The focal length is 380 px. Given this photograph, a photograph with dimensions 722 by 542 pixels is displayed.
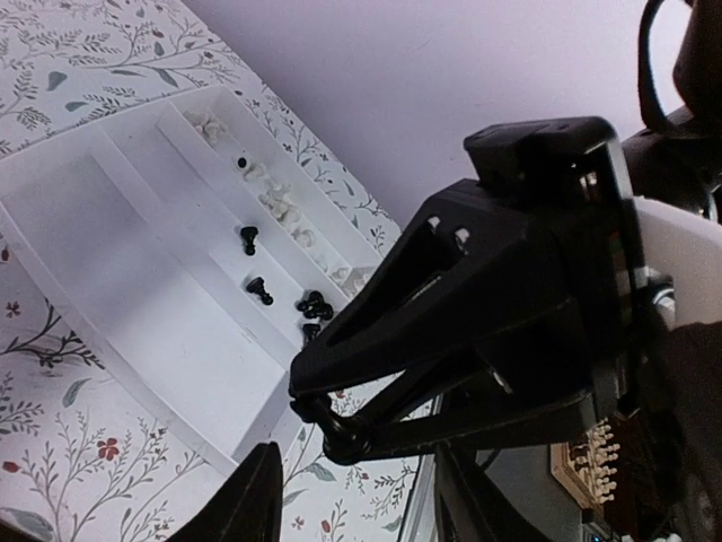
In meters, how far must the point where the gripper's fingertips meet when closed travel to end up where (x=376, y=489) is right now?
0.248

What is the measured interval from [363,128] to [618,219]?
0.486 m

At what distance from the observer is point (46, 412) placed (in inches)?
6.23

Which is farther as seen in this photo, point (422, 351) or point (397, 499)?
point (397, 499)

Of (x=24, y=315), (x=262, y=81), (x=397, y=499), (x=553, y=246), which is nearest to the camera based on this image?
(x=553, y=246)

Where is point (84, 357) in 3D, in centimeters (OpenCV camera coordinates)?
(-16.8, 5.6, 19.1)

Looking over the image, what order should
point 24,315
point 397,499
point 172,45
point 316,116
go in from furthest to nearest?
point 316,116
point 172,45
point 397,499
point 24,315

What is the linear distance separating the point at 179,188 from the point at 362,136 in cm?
30.4

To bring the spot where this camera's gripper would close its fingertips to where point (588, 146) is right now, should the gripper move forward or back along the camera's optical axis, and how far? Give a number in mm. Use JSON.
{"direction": "back", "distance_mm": 23}

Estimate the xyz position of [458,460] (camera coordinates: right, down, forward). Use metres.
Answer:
(0.023, 0.045, 0.079)

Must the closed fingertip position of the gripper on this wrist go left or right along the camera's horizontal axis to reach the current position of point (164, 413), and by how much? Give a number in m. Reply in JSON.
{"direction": "left", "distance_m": 0.120}

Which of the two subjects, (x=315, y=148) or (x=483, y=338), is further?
(x=315, y=148)

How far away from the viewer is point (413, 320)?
87 millimetres

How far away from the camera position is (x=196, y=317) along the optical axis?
0.262 metres

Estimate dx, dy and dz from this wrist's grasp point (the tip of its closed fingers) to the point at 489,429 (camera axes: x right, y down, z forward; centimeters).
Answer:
(3.7, -0.5, 0.5)

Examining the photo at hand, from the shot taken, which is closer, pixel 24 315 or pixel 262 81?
pixel 24 315

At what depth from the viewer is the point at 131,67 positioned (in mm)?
319

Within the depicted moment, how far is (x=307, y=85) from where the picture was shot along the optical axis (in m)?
0.514

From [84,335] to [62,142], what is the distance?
0.469 feet

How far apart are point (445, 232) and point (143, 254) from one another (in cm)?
23.0

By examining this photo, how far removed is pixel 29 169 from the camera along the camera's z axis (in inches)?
7.97

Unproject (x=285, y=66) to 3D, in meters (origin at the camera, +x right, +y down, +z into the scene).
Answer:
(-0.105, -0.293, 0.507)

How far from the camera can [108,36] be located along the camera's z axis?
1.018 ft

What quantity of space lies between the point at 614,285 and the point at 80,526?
0.263m

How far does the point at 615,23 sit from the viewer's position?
34.8 centimetres

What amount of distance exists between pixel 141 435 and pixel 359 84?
0.484m

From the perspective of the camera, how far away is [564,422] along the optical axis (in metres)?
0.093
